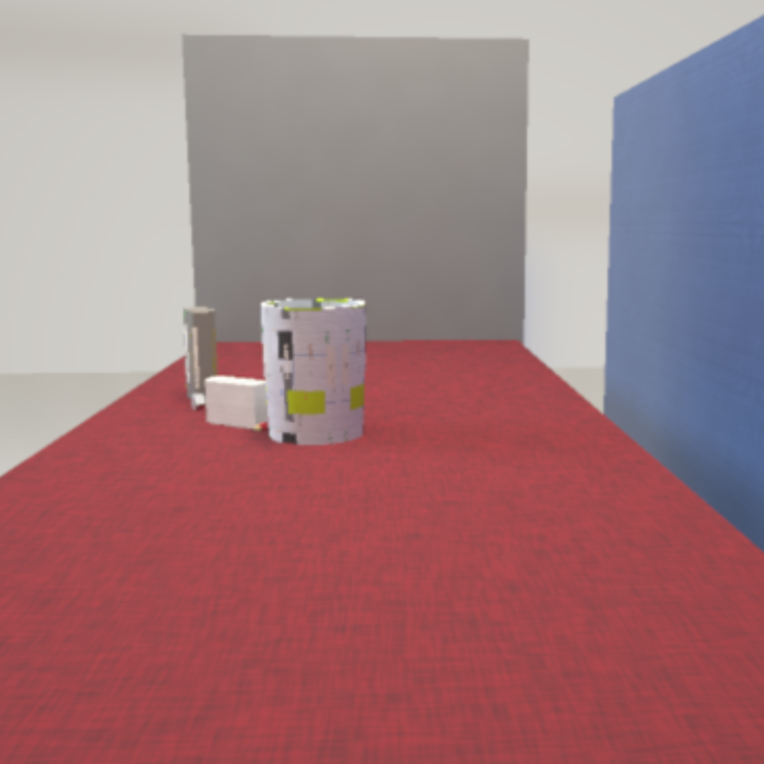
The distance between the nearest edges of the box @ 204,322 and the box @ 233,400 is 8.3 centimetres.
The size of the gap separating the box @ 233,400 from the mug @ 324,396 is 1.6 centimetres.
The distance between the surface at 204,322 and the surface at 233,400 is 13.7 centimetres.
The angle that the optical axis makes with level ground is 10°.
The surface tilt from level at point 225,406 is 90°.
